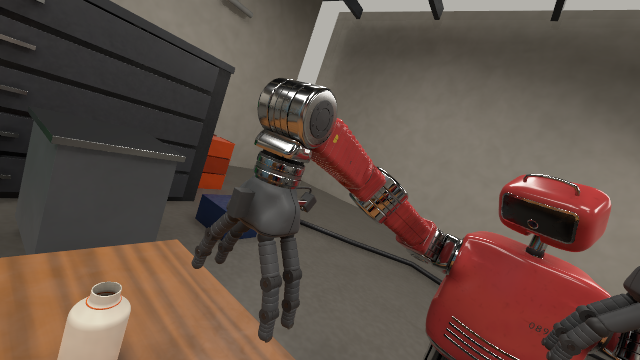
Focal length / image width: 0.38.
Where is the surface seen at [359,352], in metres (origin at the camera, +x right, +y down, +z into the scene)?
(0.273, 1.191, 1.797)

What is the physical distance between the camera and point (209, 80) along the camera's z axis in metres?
2.965

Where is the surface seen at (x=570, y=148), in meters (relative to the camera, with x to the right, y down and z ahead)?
(4.585, -0.577, 4.764)

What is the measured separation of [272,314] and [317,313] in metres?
1.988

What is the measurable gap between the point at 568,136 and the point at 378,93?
400.7cm

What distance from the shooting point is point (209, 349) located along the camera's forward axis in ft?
1.502

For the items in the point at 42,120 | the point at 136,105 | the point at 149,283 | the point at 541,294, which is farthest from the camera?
the point at 136,105

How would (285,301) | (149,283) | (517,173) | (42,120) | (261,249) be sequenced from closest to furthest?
(261,249) → (285,301) → (149,283) → (42,120) → (517,173)

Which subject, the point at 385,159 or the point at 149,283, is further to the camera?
the point at 385,159

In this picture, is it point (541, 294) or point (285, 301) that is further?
point (541, 294)

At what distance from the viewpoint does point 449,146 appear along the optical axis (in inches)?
231.89

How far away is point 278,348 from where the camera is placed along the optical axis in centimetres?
51.1

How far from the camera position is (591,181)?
15.016 ft

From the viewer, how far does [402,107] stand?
21.544ft

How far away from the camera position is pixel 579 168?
4676 millimetres

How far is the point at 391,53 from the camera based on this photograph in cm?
685.2

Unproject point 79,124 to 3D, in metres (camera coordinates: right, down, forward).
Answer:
(-1.532, -0.354, 1.659)

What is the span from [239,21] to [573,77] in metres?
6.579

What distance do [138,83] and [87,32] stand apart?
1.592 ft

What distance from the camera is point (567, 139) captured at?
479.7 cm

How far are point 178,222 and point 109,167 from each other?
133.3 cm

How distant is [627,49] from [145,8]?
8.132 metres

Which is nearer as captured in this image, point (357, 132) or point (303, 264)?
point (303, 264)
